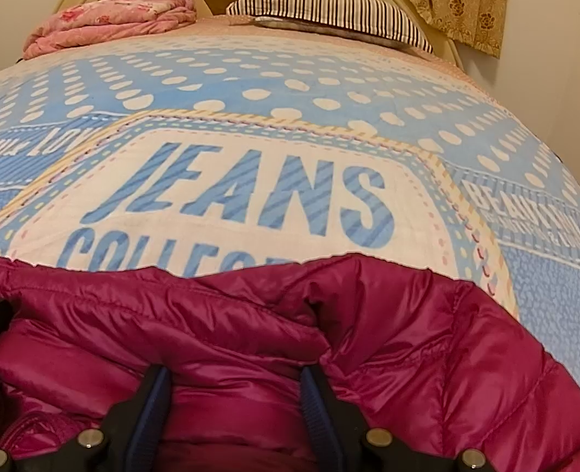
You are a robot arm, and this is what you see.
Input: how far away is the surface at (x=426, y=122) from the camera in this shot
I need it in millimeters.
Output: 342 millimetres
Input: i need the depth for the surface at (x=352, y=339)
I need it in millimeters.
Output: 109 millimetres
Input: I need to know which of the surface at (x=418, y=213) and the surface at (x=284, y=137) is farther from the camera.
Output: the surface at (x=284, y=137)
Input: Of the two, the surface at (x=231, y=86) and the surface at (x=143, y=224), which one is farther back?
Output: the surface at (x=231, y=86)
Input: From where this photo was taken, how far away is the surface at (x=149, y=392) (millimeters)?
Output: 81 millimetres
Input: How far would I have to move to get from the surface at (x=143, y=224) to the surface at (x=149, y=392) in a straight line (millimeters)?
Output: 94 millimetres
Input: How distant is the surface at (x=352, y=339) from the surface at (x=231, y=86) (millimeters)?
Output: 309 millimetres
